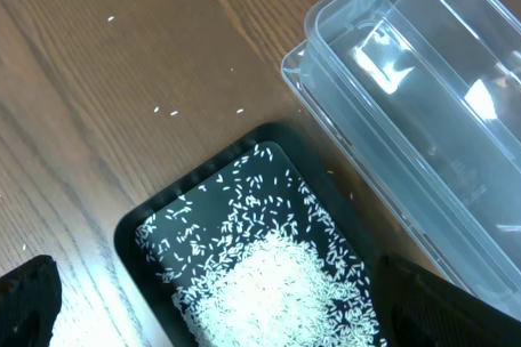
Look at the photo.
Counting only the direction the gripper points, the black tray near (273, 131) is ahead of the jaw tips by 0.269 meters.
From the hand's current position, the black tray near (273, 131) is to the right.
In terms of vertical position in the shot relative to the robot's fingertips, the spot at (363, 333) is further down.
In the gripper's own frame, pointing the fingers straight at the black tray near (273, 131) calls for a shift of 0.062 meters to the right and 0.083 meters down.
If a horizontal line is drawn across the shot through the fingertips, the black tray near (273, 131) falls above it.
